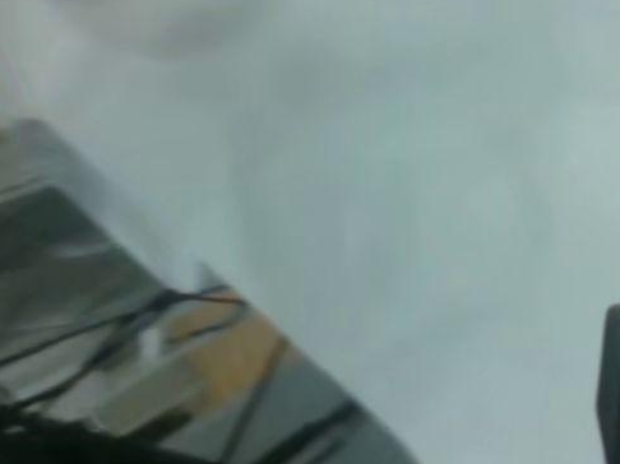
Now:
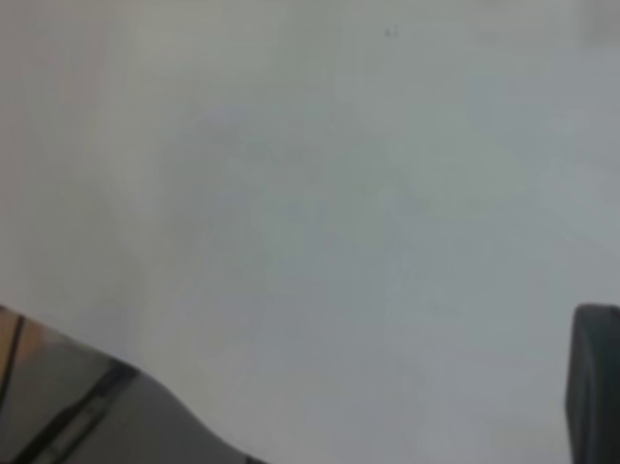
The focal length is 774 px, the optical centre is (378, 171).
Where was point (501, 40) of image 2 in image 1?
out of view
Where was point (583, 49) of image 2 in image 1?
out of view
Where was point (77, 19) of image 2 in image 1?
[429, 85]
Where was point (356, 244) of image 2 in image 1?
out of view
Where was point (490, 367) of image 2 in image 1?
out of view
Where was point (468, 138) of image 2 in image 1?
out of view
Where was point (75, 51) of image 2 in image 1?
[421, 116]
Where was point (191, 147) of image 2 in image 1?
[520, 235]
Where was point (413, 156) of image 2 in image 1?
out of view
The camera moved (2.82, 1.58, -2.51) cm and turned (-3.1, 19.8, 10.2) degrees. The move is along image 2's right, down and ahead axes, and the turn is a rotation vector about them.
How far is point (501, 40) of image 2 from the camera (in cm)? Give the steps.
Match in image 1: out of view, so can't triangulate
Depth by eye ≈ 23.4 cm
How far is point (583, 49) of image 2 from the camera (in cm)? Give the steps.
Match in image 1: out of view, so can't triangulate
Depth by eye ≈ 22.7 cm
